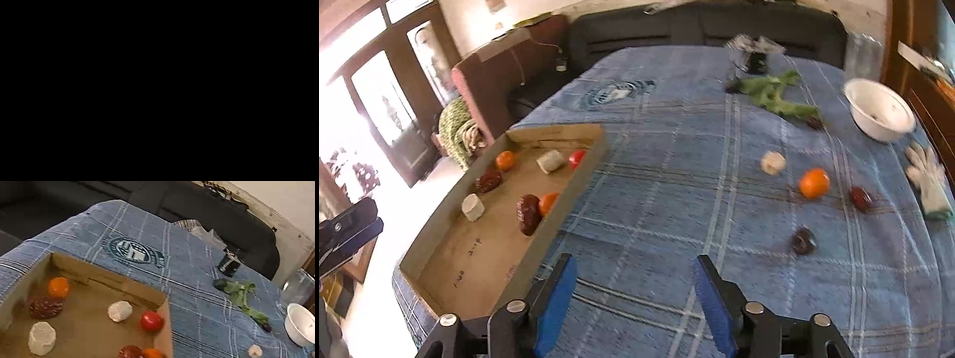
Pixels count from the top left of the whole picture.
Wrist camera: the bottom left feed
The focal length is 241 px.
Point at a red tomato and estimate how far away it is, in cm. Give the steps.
Pixel: (152, 320)
Edges: (141, 317), (162, 327)
Span in pixels = sqrt((162 - 141)^2 + (327 - 317)^2) = 23 px
True span: about 3.5 cm
Distance from the camera = focal length * true span / span in pixels = 241 * 3.5 / 23 = 36.7 cm
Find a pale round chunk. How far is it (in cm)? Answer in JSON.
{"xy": [42, 338], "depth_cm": 24.6}
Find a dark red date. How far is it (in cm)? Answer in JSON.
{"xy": [45, 307], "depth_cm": 28.6}
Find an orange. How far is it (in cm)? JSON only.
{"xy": [59, 286], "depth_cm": 32.1}
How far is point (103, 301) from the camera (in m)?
0.370
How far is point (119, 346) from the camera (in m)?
0.315
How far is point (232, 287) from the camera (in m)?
0.591
